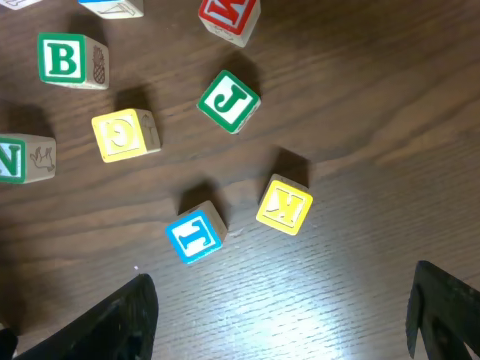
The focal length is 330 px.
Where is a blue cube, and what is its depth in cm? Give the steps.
Position in the image: (197, 238)
Edge pixels: (173, 246), (221, 220)
Size in pixels = √((221 − 173)² + (246 − 220)²) = 55 px
Physical size ≈ 3.8 cm
Distance = focal length × physical size ÷ size in pixels = 330 × 3.8 ÷ 55 = 22.8 cm
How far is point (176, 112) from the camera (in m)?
0.24
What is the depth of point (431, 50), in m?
0.23
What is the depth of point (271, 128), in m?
0.24
